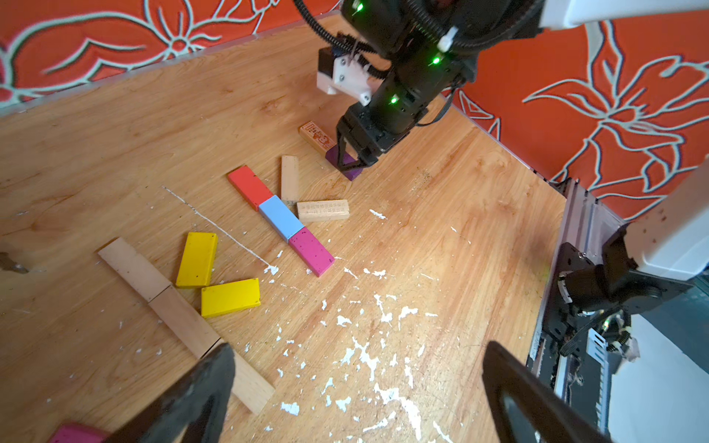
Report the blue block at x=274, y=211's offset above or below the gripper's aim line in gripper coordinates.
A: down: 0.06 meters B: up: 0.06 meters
A: down: 0.06 meters
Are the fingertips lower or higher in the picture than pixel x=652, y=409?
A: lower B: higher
B: higher
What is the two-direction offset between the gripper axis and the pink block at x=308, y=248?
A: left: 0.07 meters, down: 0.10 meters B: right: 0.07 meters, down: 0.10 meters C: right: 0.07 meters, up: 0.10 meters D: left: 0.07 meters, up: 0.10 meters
A: left: 0.07 meters, down: 0.10 meters
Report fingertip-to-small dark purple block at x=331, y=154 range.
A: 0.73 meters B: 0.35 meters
B: 0.35 meters
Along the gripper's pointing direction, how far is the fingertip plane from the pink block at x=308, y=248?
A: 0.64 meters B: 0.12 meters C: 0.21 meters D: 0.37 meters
C: 0.21 meters
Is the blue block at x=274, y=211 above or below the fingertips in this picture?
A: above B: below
A: above
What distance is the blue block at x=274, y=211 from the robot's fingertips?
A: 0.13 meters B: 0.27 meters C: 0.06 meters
B: 0.27 meters
